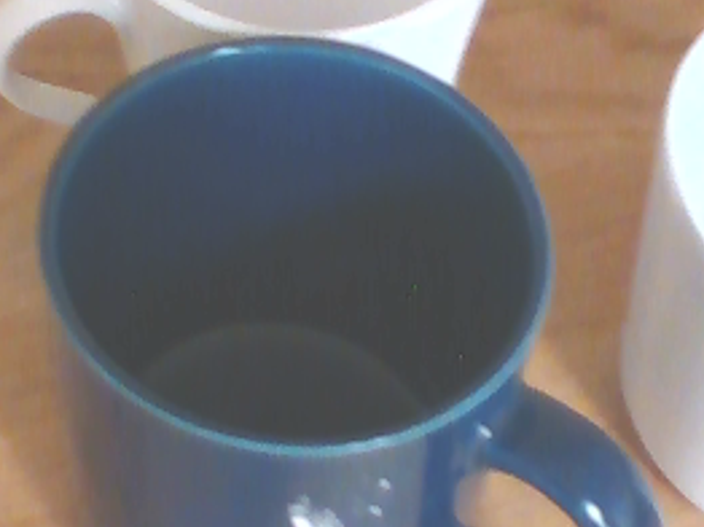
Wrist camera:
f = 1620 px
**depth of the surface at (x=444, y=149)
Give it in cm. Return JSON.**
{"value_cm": 28.5}

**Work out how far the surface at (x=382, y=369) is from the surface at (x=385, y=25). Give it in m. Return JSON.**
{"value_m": 0.076}

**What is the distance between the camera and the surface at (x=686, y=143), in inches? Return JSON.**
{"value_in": 12.6}

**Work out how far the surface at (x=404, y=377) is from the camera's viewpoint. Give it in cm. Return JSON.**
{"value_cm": 33.2}

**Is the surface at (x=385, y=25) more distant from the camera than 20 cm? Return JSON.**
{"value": true}

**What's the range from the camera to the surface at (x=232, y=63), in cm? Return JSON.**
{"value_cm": 28.0}

